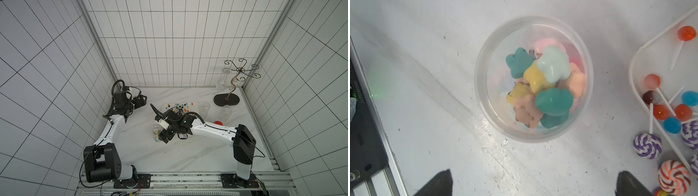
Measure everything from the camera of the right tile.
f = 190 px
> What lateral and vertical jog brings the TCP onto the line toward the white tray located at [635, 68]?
right: 10.7 cm and up: 0.2 cm
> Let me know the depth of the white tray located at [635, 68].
20.1 cm
